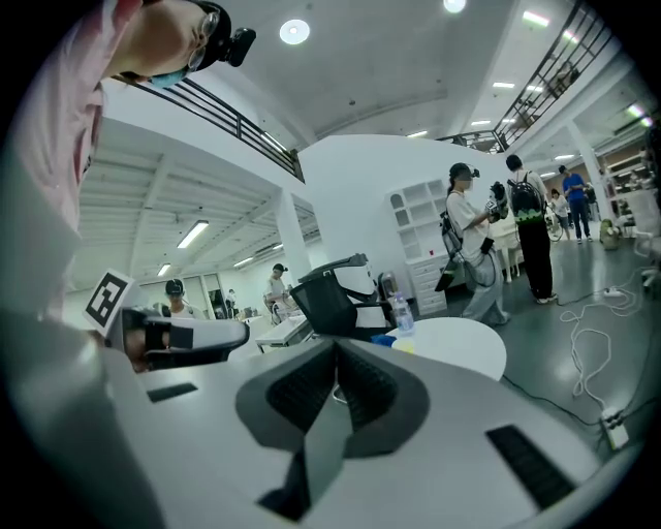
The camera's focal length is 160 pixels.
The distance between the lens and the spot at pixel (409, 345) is 41.9 centimetres.
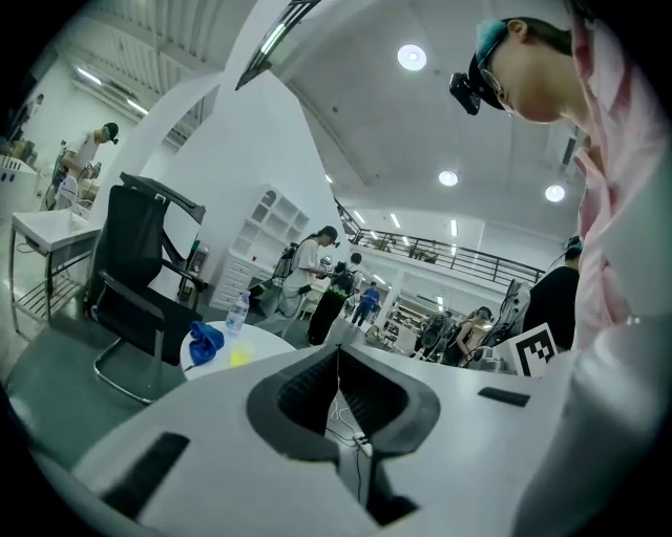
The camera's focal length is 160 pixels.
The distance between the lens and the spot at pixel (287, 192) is 248.6 centimetres.
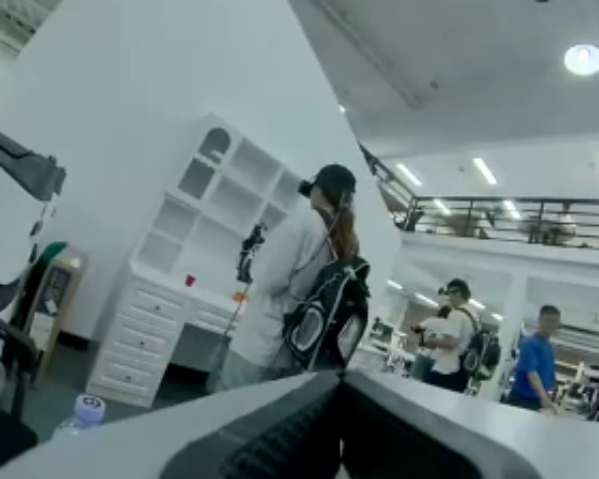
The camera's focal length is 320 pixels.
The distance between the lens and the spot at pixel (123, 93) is 193.3 centimetres.
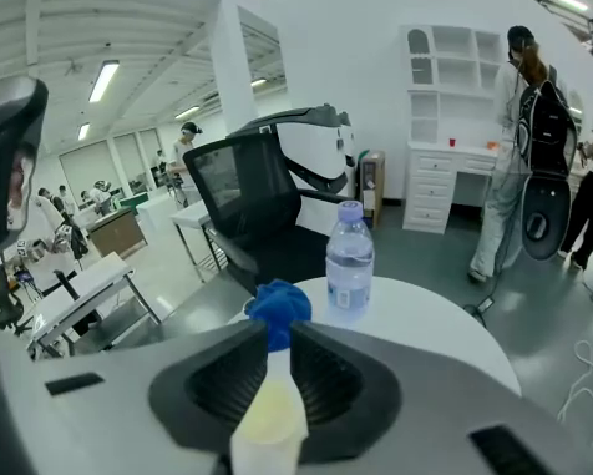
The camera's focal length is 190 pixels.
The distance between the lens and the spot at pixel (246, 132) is 98.1 centimetres.
